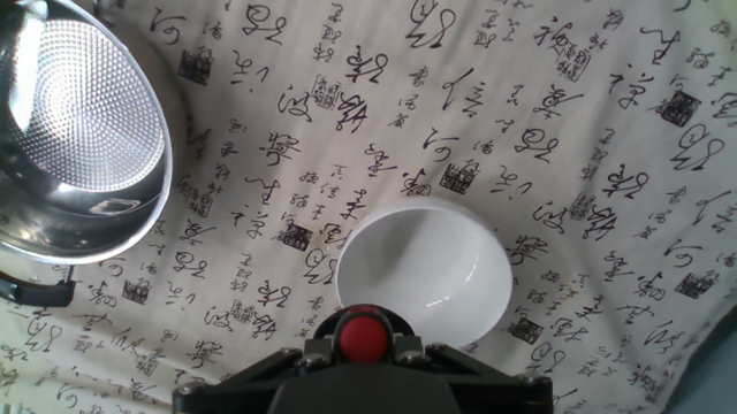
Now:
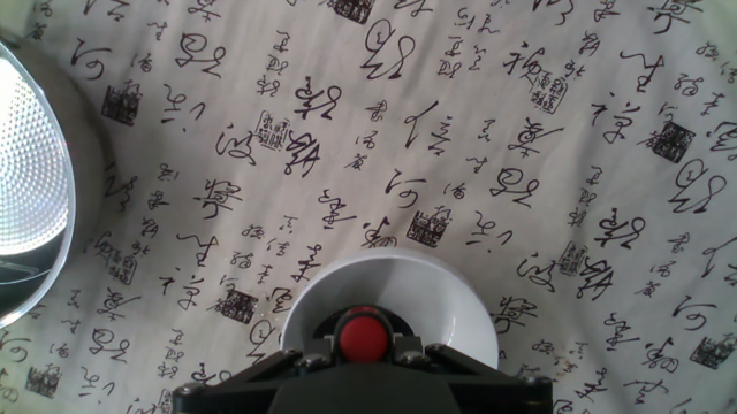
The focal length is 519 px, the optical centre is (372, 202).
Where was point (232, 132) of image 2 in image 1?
[291, 93]
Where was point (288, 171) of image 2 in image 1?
[339, 128]
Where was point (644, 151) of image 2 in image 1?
[653, 116]
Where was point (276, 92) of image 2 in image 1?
[330, 59]
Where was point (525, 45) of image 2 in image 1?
[555, 19]
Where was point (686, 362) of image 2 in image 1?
[672, 293]
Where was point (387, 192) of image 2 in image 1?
[424, 148]
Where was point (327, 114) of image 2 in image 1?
[374, 79]
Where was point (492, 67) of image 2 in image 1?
[524, 38]
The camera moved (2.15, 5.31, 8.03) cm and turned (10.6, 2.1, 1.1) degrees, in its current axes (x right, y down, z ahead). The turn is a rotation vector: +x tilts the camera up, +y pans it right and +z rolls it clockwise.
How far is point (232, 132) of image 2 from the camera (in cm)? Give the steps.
In image 1: (291, 93)
Lens distortion: small
Without the rotation = (291, 93) rotated by (-10.6, -2.1, -1.1) degrees = (272, 192)
Shift in y = 192 - 132 = 60 px
Pixels from centre = 192 - 202 = -10 px
Depth = (focal length * move down - pixels from centre * move ahead) / shift = (519 * 5.31 - (-10) * 8.03) / 60 = (2755.89 - (-80.3)) / 60 = 2836.19 / 60 = 47.3 cm
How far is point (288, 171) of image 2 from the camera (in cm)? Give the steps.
In image 1: (339, 128)
Lens distortion: small
Without the rotation = (339, 128) rotated by (-10.6, -2.1, -1.1) degrees = (320, 225)
Shift in y = 225 - 171 = 54 px
Pixels from centre = 225 - 202 = 23 px
Depth = (focal length * move down - pixels from centre * move ahead) / shift = (519 * 5.31 - 23 * 8.03) / 54 = (2755.89 - 184.69) / 54 = 2571.2 / 54 = 47.6 cm
